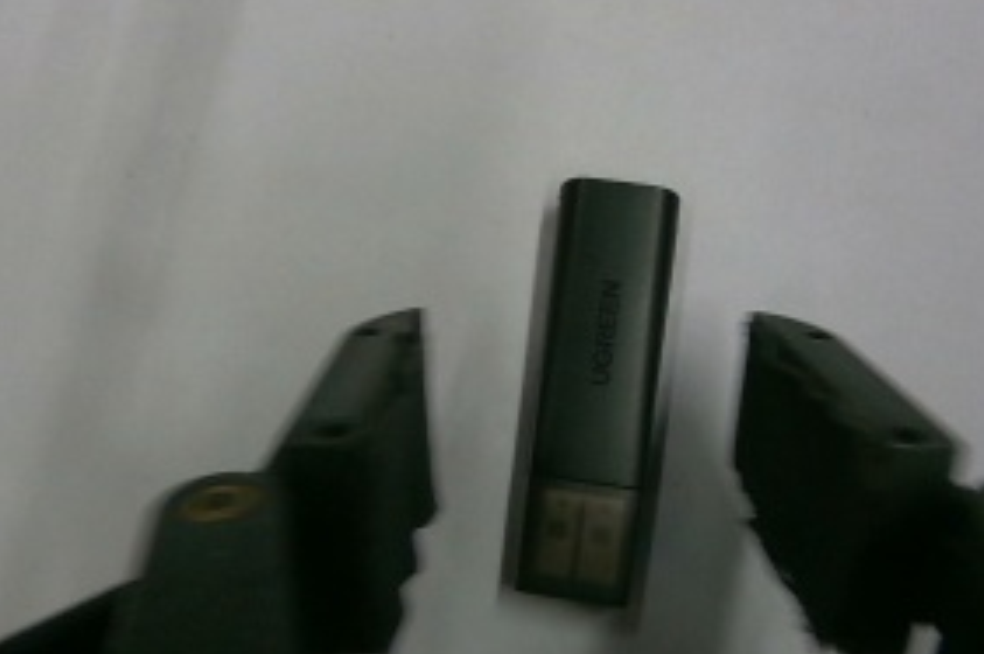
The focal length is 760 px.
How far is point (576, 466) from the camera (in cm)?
10.7
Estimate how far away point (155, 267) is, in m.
0.123
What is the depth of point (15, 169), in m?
0.127
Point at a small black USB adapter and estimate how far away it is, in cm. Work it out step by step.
Position in the image: (597, 386)
Opposite edges: (570, 598), (624, 182)
Apparent span = √((624 - 570)² + (598 - 182)²) = 419 px
True span ≈ 6.1 cm
Depth = focal length · true span / apparent span = 760 · 6.1 / 419 = 11.1 cm
